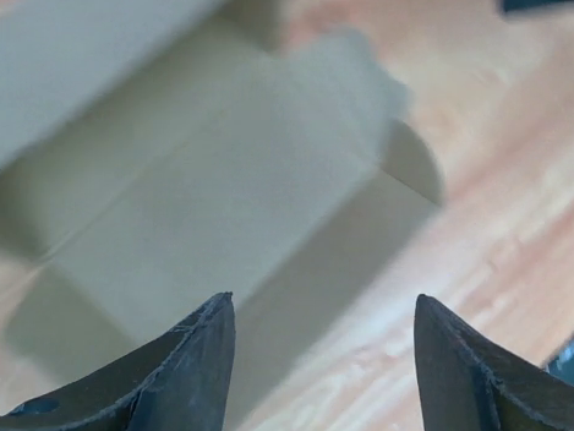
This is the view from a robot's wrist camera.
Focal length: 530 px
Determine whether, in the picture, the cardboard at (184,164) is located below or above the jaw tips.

above

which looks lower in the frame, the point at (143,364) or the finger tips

the point at (143,364)

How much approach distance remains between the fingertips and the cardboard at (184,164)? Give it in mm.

approximately 141 mm

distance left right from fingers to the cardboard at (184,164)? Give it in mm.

81 mm left

